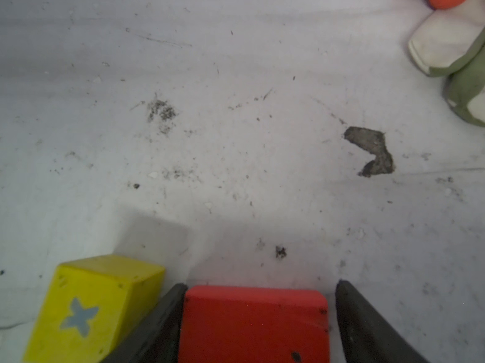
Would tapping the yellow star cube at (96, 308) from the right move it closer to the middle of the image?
No.
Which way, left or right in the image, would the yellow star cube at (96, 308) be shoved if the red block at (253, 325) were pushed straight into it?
Left.
